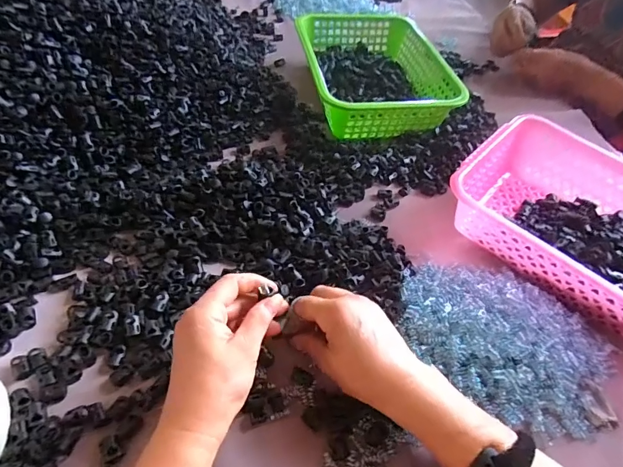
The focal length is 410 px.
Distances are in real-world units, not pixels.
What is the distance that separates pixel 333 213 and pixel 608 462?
1.193 ft

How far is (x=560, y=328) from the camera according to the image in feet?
1.358

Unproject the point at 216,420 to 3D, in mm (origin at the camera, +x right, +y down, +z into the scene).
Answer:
(-65, 128, 280)

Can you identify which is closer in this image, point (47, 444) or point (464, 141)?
point (47, 444)

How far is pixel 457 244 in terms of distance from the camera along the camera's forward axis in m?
0.520

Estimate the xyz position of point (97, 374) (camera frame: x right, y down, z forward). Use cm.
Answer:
(-19.2, 12.7, 36.9)

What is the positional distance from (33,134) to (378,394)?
497mm

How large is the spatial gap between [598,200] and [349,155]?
0.339m

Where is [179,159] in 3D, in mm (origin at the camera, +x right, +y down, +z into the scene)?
(-177, -98, 553)

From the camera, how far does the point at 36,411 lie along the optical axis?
1.111 ft

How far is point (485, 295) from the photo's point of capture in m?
0.426

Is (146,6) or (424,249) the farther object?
(146,6)

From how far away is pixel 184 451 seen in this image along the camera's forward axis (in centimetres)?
26.3

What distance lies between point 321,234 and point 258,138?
21.8 centimetres

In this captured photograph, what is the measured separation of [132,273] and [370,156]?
346 millimetres

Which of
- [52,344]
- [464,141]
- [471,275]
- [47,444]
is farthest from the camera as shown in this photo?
[464,141]

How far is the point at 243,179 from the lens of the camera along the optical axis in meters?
0.500

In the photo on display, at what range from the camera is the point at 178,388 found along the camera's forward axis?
28.8 centimetres

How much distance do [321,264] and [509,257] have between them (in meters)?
0.219

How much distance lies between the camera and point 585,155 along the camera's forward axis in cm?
53.2

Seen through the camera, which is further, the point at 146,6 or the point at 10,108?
the point at 146,6

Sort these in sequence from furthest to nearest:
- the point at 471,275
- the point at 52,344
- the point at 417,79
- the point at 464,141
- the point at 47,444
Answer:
the point at 417,79 > the point at 464,141 > the point at 471,275 > the point at 52,344 > the point at 47,444

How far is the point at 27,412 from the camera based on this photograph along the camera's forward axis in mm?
337
